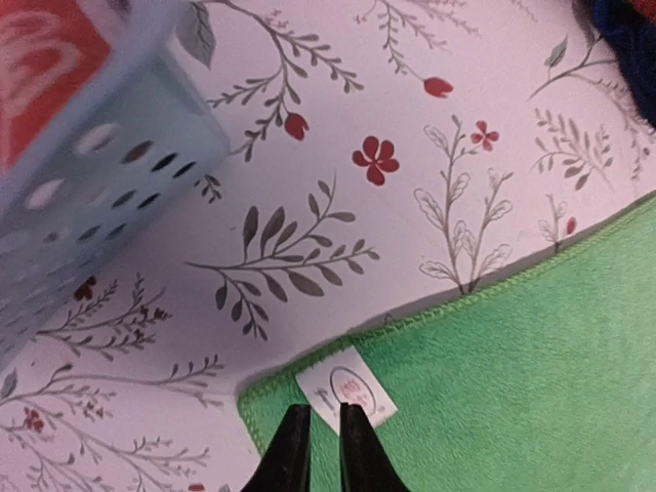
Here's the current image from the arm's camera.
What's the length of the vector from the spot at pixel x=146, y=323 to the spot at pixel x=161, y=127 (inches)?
Around 3.4 inches.
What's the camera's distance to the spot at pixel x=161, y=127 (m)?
Depth: 0.064 meters.
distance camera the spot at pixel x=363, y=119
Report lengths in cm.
The depth is 12.1 centimeters.
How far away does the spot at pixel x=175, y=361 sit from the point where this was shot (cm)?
I'd say 12.2 centimeters.
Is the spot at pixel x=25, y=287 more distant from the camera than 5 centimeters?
yes
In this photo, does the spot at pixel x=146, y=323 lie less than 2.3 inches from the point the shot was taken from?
no
